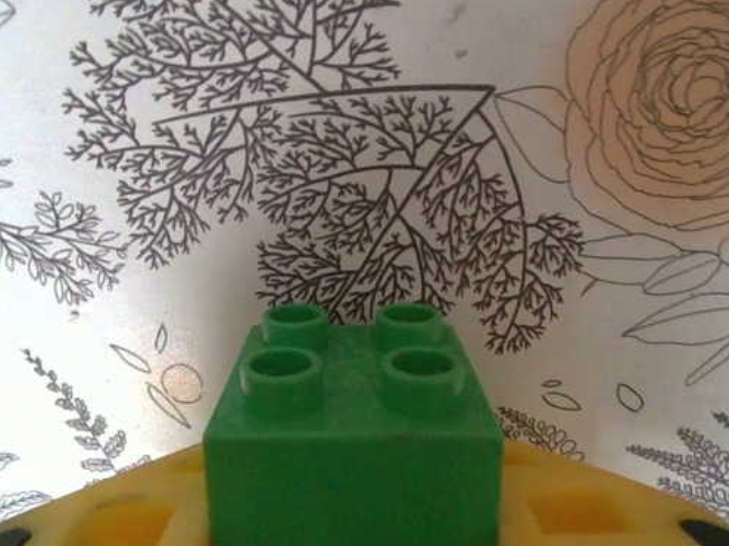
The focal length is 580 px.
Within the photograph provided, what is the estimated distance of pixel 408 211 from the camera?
0.282 ft

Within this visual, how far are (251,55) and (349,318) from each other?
0.042 m

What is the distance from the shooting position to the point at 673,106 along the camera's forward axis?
0.079 meters

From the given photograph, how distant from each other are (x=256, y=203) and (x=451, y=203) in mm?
29

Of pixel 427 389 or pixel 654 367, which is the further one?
pixel 654 367

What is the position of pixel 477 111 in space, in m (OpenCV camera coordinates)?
(0.016, -0.023, 0.081)

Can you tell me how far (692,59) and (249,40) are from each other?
61 mm

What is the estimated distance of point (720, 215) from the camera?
0.273 feet

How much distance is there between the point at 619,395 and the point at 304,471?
0.182 feet

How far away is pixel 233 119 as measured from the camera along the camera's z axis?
0.084 meters

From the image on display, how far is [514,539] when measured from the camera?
6.3 centimetres

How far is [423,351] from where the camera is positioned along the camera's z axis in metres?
0.072

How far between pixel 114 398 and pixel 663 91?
0.098 meters

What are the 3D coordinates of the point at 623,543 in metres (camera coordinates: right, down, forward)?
(0.027, 0.028, 0.061)

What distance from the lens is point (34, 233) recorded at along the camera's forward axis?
91mm

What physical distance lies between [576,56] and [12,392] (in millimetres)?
107

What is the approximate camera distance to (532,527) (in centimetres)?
6.4

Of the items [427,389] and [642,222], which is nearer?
[427,389]

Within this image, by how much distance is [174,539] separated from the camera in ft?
0.203

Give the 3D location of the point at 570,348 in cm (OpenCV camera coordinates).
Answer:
(3.2, 1.1, 9.0)
